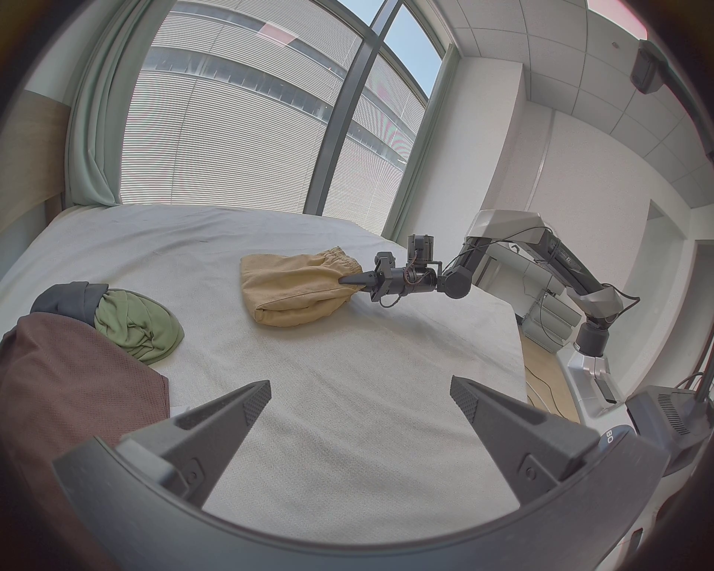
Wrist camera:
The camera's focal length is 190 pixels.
Where along the depth axis is point (479,393), counting from the camera? Measure in m.
0.07m

distance camera point (363,197)
Measure in m.
1.75m

i need the depth for point (481,187)
Measure in m.
1.60m

Tell me: point (397,307) or point (428,162), which is nearer the camera?
point (397,307)

How far is point (204,313) from me, looking through this camera? Measure in m.
0.25m

Tell me the distance from the camera to point (487,282). Measure in m.
2.26m

From point (487,282), how far is point (479,393)? Measure in m.
2.76m

